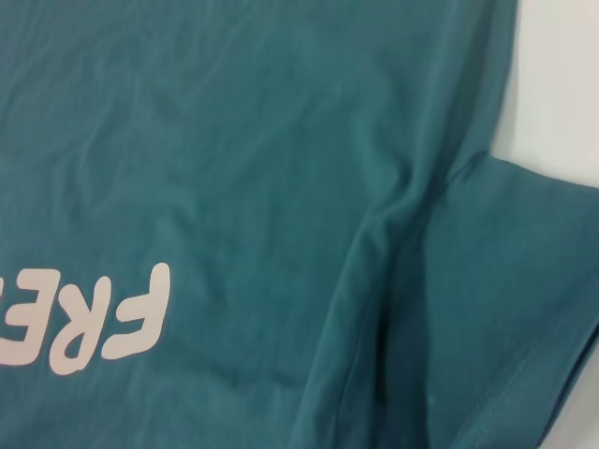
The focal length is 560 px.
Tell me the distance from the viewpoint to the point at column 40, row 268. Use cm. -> Depth: 30.5 centimetres.
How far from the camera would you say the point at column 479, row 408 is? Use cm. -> Roughly 19.2 centimetres from the viewpoint.
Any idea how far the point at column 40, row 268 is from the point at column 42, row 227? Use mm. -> That's roughly 25 millimetres.
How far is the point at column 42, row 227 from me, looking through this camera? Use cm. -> 31.7 centimetres from the camera.
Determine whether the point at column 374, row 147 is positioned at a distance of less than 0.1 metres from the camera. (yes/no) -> No
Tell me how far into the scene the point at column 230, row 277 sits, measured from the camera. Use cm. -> Roughly 25.4 centimetres.
